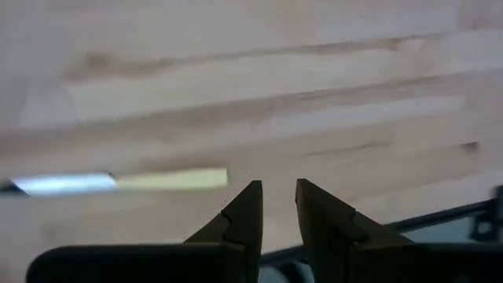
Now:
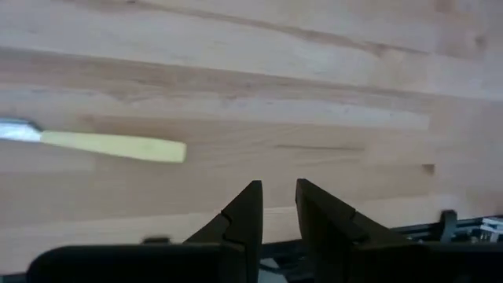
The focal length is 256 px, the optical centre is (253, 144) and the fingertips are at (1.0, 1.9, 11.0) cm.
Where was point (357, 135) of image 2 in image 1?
[383, 130]
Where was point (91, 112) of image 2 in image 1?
[148, 157]
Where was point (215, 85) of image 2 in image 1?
[242, 113]
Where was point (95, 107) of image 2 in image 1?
[150, 152]
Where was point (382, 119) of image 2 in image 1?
[407, 110]
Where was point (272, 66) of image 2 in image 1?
[289, 86]
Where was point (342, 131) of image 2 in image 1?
[367, 129]
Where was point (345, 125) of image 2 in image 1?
[369, 123]
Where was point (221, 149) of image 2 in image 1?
[257, 167]
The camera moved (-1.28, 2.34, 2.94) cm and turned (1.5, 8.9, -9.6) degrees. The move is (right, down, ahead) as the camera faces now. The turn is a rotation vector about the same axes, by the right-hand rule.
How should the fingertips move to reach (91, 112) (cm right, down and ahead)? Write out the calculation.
Match in image 1: (148, 157)
Lens distortion: small
With the camera's turn undone = (148, 157) rotated by (-1.5, -8.9, 9.6) degrees = (97, 142)
Disparity in y = 142 - 112 = 30 px
Pixels from centre = 142 - 144 = -2 px
Depth = (focal length * move down - pixels from centre * move ahead) / disparity = (256 * 2.34 - (-2) * 2.94) / 30 = (599.04 - (-5.88)) / 30 = 604.92 / 30 = 20.2 cm
Right of the camera ≈ -13.0 cm
Down from the camera ≈ -2.5 cm
Offset = (right, down, depth) - fingertips = (-13.0, -2.5, 20.2) - (1.0, 1.9, 11.0) = (-14.0, -4.4, 9.2) cm
Is that point where the fingertips would close? no
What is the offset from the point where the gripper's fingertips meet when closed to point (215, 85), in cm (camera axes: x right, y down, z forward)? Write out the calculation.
Match in image 1: (242, 113)
Lens distortion: small
With the camera's turn undone = (242, 113) rotated by (-1.5, -8.9, 9.6) degrees = (207, 115)
Disparity in y = 115 - 85 = 30 px
Pixels from centre = 115 - 144 = -29 px
Depth = (focal length * move down - pixels from centre * move ahead) / disparity = (256 * 2.34 - (-29) * 2.94) / 30 = (599.04 - (-85.26)) / 30 = 684.3 / 30 = 22.8 cm
Right of the camera = (x - centre x) * depth / focal length = (215 - 253) * 22.8 / 256 = -3.4 cm
Down from the camera = (y - centre y) * depth / focal length = (85 - 144) * 22.8 / 256 = -5.3 cm
Offset = (right, down, depth) - fingertips = (-3.4, -5.3, 22.8) - (1.0, 1.9, 11.0) = (-4.4, -7.2, 11.8) cm
Is that point where the fingertips would close? no
